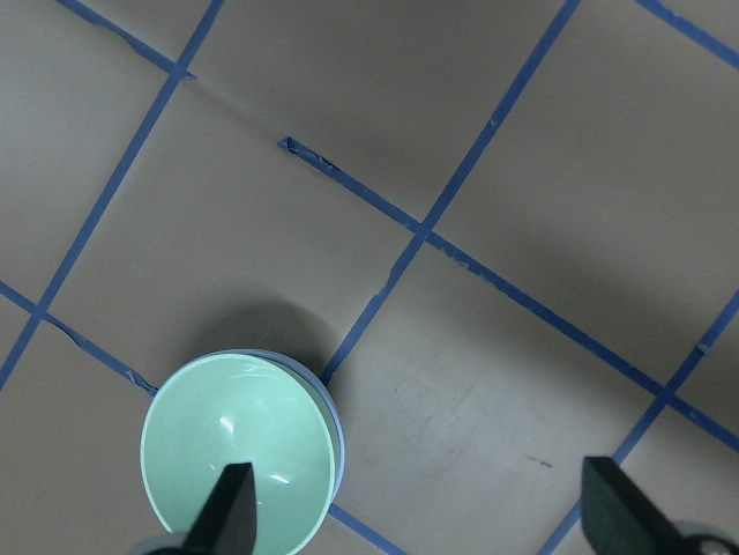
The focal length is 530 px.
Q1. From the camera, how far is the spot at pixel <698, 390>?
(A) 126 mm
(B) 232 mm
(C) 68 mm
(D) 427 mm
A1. D

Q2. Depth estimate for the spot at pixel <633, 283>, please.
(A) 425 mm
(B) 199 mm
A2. A

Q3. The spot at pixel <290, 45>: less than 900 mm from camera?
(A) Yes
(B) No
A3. A

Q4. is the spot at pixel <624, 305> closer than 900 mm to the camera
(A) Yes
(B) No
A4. A

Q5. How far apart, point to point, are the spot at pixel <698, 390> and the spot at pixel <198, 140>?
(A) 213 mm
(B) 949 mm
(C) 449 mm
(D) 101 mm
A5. C

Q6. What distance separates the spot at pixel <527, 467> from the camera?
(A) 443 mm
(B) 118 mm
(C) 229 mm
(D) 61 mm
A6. A

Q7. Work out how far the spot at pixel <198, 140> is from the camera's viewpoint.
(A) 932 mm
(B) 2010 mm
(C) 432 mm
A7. C

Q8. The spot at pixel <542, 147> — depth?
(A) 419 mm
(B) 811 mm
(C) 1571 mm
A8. A

